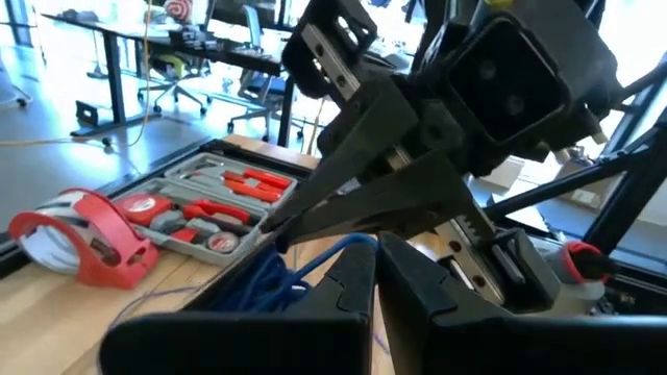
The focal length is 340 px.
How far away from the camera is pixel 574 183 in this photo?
1.743 feet

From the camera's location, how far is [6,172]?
6.321ft

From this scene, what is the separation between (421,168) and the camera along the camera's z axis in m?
0.149

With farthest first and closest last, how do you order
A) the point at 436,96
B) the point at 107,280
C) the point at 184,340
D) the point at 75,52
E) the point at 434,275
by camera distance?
1. the point at 75,52
2. the point at 107,280
3. the point at 436,96
4. the point at 434,275
5. the point at 184,340

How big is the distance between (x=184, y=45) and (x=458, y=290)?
228.8 cm

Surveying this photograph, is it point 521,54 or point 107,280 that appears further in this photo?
point 107,280

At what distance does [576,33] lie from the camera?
14.5cm

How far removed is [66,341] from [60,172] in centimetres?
225.7

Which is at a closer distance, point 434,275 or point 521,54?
point 434,275

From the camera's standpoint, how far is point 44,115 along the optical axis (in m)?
2.705

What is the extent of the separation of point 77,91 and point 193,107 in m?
1.065

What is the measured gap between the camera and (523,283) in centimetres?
16.4

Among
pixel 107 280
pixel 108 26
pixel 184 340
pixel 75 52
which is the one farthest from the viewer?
pixel 75 52

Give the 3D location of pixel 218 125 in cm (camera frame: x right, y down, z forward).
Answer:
(-115.7, -64.0, 329.3)

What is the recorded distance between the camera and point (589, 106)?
0.150 metres

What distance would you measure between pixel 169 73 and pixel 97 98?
0.739m

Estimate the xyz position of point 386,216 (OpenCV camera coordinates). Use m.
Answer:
(0.023, 0.012, 0.154)

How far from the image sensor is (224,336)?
3.5 cm

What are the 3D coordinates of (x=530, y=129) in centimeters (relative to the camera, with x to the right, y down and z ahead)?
(8.5, -2.7, 14.6)

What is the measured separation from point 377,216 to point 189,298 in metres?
0.324

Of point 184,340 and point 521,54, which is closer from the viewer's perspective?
point 184,340

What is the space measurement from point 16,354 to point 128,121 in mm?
3078

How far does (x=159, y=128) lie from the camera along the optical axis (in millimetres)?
2945
